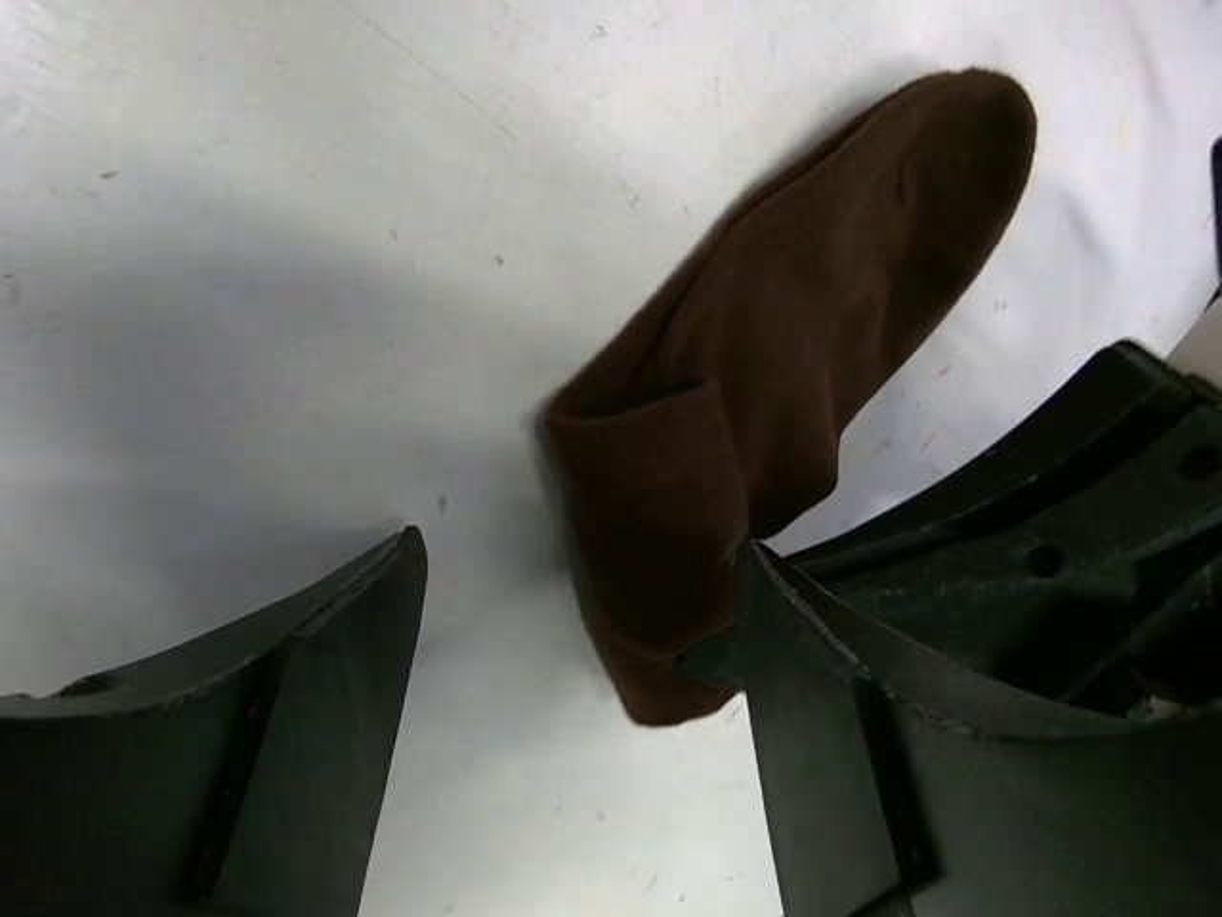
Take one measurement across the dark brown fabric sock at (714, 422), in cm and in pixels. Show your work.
Real size ≈ 16.5 cm
Opposite edges: (590, 633), (914, 83)
Size in pixels = √((914 − 590)² + (633 − 83)²) = 638 px
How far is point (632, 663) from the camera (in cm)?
18.1
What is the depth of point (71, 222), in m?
0.104
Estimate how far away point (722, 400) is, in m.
0.189
